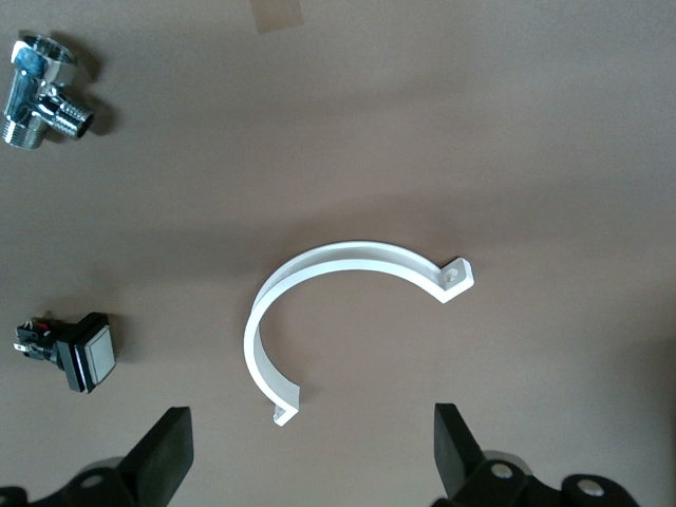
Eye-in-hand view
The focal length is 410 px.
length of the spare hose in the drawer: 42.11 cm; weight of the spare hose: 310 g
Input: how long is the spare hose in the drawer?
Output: 42.11 cm
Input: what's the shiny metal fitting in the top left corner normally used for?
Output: it's used to connect or control the flow of water in pipes.
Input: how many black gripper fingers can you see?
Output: two
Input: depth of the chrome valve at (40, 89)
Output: 20.4cm
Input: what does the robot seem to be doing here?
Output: picking up small parts
